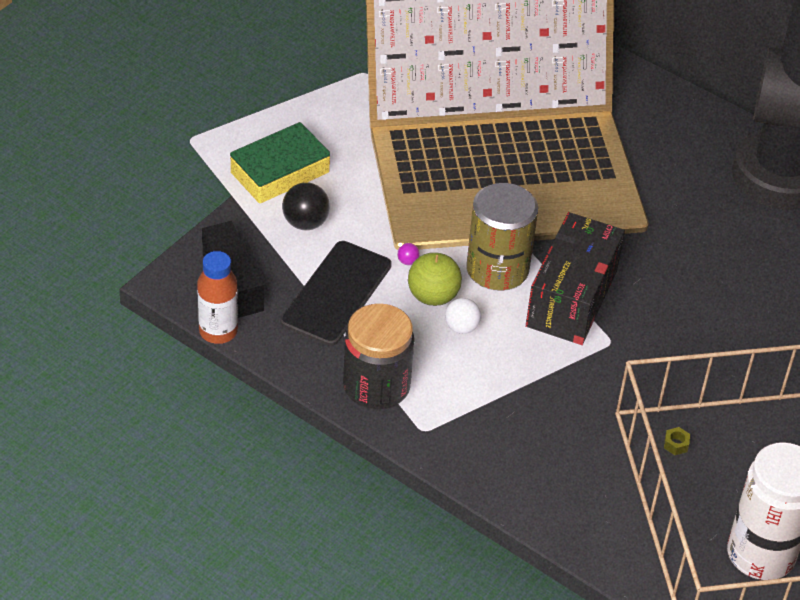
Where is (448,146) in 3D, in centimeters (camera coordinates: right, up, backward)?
(6.0, 18.9, -243.1)

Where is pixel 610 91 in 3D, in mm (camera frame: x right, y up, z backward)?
(265, 262, -2481)

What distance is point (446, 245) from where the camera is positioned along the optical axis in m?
2.326

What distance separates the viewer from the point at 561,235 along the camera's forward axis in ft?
7.399

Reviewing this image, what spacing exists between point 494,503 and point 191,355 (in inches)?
43.96

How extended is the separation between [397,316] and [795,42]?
1.881ft

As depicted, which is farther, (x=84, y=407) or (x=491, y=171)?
(x=84, y=407)

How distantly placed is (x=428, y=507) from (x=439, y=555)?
87mm

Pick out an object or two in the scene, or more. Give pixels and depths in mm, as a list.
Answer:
- laptop (495, 113): 2467 mm
- ball (408, 253): 2289 mm

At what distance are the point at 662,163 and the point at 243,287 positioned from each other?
575mm

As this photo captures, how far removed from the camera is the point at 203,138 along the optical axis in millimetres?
2436

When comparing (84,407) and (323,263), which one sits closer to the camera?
(323,263)

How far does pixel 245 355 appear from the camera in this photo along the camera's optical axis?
86.75 inches

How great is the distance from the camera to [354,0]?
12.197 feet

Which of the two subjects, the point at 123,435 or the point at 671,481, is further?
the point at 123,435

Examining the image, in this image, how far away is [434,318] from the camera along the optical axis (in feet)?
7.396

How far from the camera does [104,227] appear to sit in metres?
3.285

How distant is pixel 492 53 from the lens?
7.999 ft
